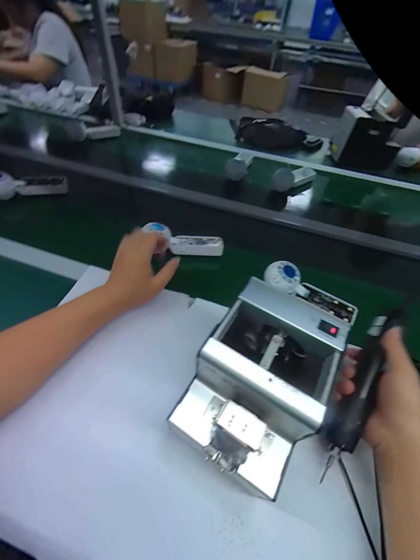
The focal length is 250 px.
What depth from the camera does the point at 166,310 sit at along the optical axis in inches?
17.08

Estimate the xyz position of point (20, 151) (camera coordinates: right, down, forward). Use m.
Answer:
(-0.654, -0.445, 0.864)

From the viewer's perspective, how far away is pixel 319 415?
217mm

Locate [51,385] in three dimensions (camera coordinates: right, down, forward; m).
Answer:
(-0.223, 0.148, 0.352)

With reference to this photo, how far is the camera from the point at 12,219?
675 millimetres

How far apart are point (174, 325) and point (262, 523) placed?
27.2 centimetres

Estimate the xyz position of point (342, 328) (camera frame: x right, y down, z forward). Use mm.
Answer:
(145, 53, 273)

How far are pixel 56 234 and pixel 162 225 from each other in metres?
0.462

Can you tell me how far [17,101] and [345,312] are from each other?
1583mm

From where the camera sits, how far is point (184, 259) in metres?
0.519

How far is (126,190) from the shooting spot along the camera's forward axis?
0.747 metres

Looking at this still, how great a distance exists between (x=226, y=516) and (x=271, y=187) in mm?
737

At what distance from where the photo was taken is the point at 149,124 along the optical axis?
102.0cm

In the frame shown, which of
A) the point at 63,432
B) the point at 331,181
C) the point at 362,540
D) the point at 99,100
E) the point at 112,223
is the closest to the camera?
the point at 362,540

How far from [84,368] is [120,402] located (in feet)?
0.239

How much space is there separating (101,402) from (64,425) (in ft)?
0.165

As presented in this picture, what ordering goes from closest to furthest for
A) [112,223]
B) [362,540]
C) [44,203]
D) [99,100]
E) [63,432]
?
[362,540] < [63,432] < [44,203] < [112,223] < [99,100]

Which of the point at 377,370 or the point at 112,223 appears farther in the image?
the point at 112,223

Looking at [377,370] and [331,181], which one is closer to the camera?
[377,370]

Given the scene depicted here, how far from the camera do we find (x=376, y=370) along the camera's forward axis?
32.0 cm

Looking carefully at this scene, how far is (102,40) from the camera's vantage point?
0.727m

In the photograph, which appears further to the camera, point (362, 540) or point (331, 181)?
point (331, 181)

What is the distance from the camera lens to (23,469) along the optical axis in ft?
0.993
